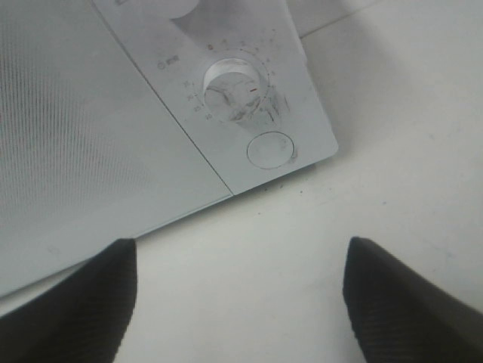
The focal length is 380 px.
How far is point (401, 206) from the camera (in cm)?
25.3
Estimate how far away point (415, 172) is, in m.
0.268
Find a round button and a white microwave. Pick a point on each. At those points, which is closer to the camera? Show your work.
Round button: at (270, 149), depth ~ 28.2 cm
White microwave: at (148, 111), depth ~ 25.5 cm
Comparison: 25.5 < 28.2
Closer to the camera: white microwave
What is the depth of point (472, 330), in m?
0.070
